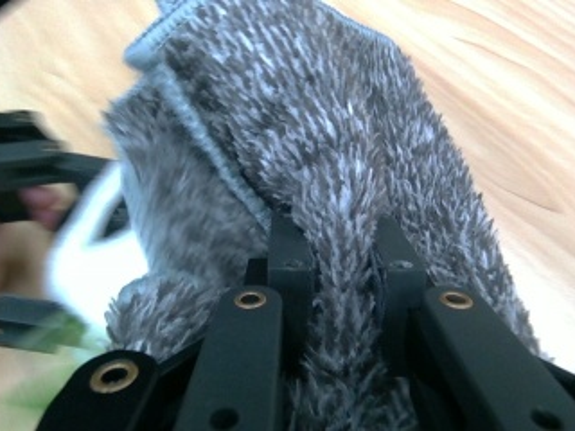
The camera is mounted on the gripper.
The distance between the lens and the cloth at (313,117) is 9.3 centimetres.
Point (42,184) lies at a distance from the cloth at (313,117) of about 14.8 centimetres.
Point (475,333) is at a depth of 6.2 centimetres.
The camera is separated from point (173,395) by 6.3 centimetres.
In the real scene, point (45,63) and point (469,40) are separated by 30.5 centimetres, point to point.
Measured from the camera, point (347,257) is 8.2 centimetres away.
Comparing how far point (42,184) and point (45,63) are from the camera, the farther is point (45,63).
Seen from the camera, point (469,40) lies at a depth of 22.6 centimetres.
